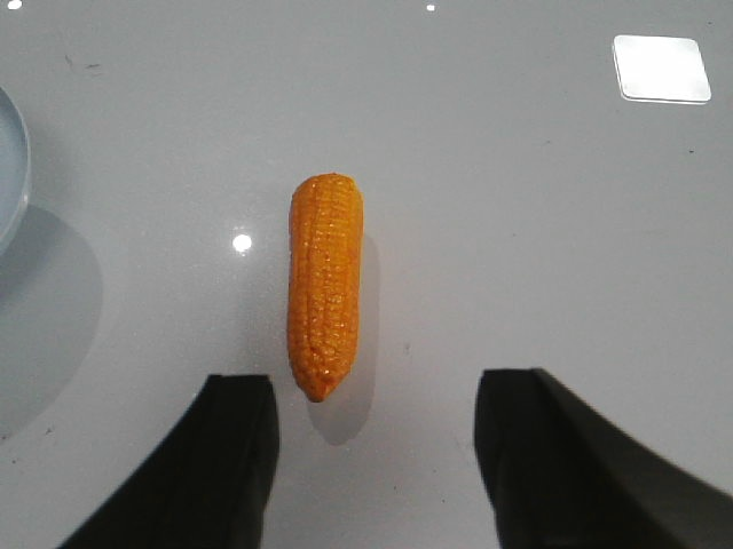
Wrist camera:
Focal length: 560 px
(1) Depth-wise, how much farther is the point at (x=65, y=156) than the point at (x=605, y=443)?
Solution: 31.5 centimeters.
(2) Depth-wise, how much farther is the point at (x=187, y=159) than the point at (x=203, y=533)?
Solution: 32.6 centimeters.
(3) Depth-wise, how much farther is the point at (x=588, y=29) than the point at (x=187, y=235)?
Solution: 9.9 centimeters.
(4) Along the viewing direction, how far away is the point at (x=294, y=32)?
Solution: 46.4 centimeters.
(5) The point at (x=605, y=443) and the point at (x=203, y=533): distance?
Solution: 5.8 centimeters.
